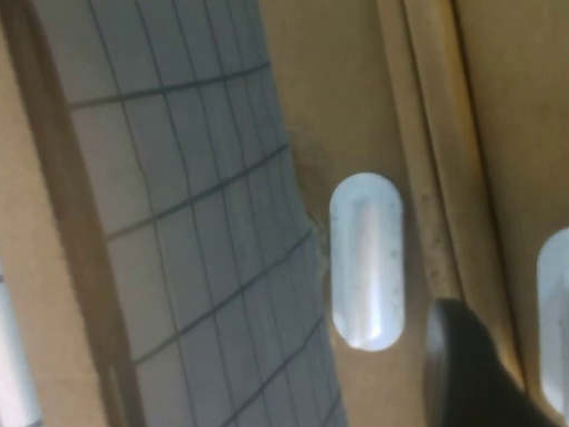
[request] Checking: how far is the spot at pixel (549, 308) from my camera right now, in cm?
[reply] 13.5 cm
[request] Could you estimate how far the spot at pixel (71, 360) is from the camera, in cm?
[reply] 20.7 cm
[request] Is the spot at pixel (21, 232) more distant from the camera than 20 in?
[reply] nope
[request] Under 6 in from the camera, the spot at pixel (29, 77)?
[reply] nope
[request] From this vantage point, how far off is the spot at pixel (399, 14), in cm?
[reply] 13.7 cm
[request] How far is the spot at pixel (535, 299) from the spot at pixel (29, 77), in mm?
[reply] 153 mm
